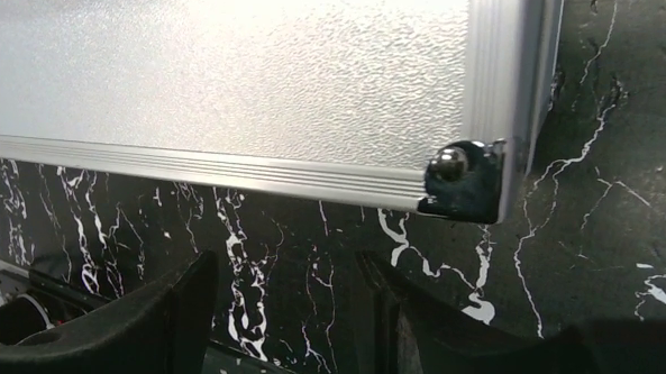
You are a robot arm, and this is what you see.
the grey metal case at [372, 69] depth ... 0.079 m
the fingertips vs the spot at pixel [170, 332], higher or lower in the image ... higher
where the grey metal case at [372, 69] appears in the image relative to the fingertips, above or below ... above
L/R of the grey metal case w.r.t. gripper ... right
